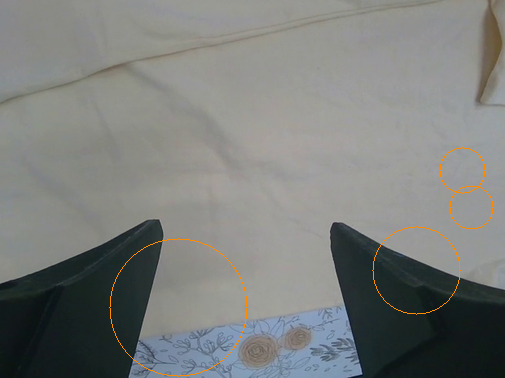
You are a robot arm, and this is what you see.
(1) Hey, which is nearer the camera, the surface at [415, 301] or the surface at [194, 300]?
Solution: surface at [415, 301]
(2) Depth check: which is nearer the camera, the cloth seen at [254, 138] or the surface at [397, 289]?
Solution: surface at [397, 289]
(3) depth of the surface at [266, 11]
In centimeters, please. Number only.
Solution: 24.3
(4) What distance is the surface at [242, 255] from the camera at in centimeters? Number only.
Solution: 28.4
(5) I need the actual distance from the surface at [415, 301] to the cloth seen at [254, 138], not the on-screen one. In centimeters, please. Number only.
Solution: 20.2
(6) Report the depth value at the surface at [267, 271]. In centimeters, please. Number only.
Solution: 29.2
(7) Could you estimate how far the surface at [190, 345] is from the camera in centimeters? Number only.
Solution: 29.7
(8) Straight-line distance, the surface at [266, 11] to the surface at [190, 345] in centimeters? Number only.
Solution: 29.7
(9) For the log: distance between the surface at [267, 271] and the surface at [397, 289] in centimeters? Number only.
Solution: 21.5
